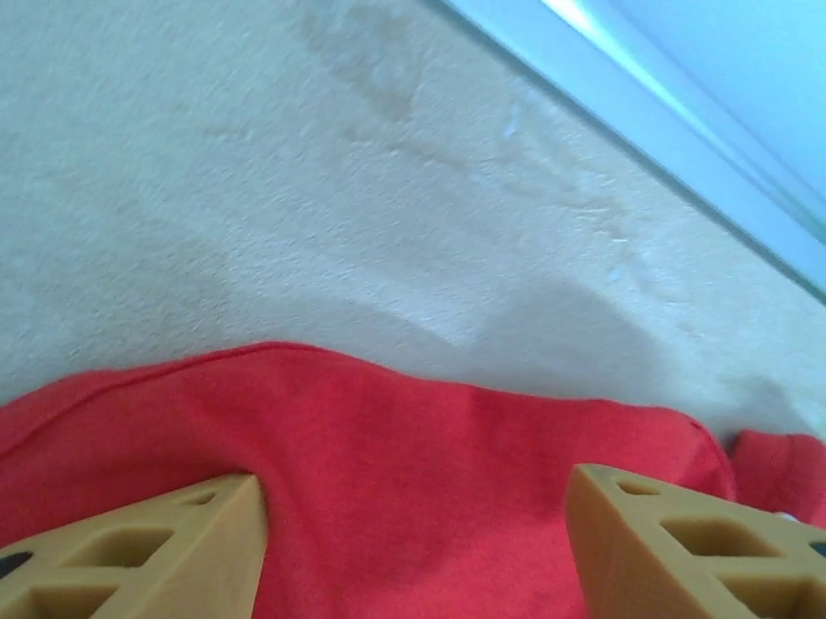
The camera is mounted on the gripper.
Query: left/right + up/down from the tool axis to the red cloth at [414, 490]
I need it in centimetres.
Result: 0.1 centimeters right; 1.5 centimeters down
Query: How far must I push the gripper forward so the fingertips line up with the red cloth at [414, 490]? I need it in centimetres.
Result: 1.4 centimeters
